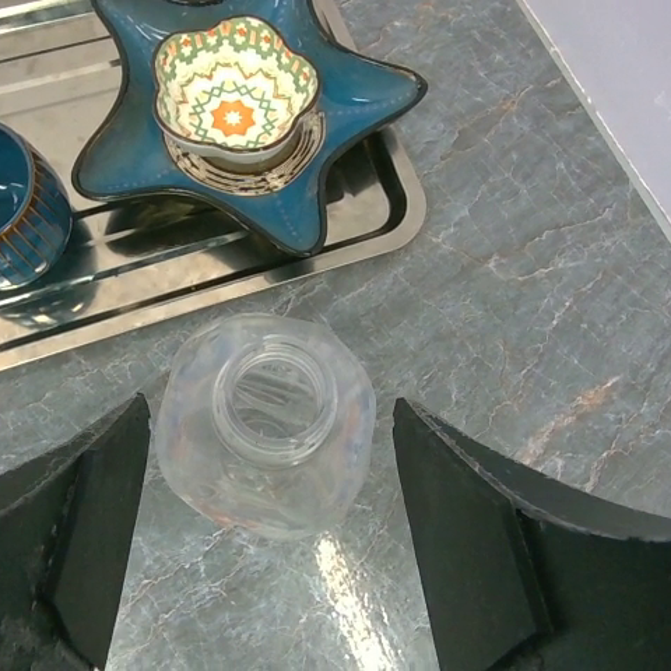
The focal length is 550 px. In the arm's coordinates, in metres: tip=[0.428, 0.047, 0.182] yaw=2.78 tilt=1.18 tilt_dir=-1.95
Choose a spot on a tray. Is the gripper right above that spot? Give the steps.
Tray: at (34, 66)
Going straight down, the gripper lands at: (271, 412)
Error right in the picture ~ -0.158 m
Error up in the picture ~ 0.265 m
Picture right, in the arm's axes = (cos(yaw), sin(yaw)) = (cos(2.78), sin(2.78)) = (-0.935, 0.354)
Picture up, in the arm's axes = (-sin(yaw), cos(yaw)) = (-0.354, -0.935)
Move = error right * picture right + error up * picture up = -0.158 * (-0.935, 0.354) + 0.265 * (-0.354, -0.935) = (0.054, -0.304) m
Goal = tip + move = (0.428, 0.047) + (0.054, -0.304) = (0.482, -0.257) m
Length of the move = sqrt(0.054**2 + (-0.304)**2) = 0.309 m
Lined up (within 0.02 m)? 0.309 >= 0.02, so no
